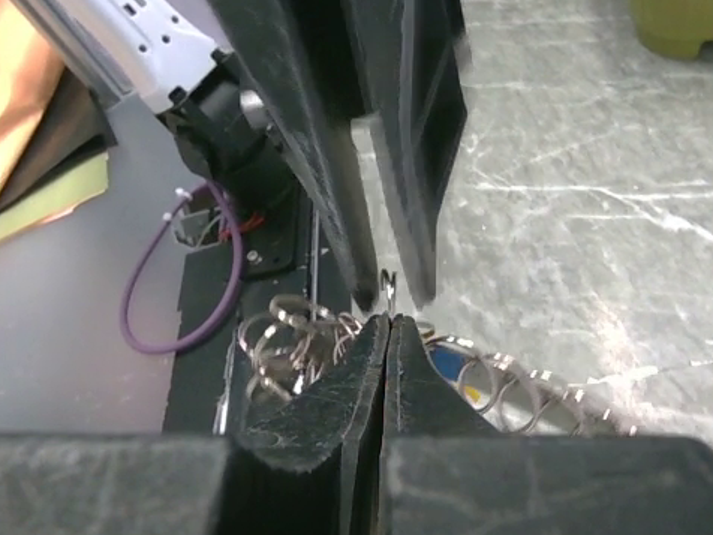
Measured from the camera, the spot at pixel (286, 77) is 143mm away.
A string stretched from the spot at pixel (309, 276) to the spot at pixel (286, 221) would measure 66mm.
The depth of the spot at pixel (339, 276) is 513mm.
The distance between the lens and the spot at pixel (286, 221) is 557mm.
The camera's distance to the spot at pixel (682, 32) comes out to 486mm.
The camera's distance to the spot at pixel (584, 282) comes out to 424mm.
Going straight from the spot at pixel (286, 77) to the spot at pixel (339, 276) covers 373mm.
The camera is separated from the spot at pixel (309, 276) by 522mm.
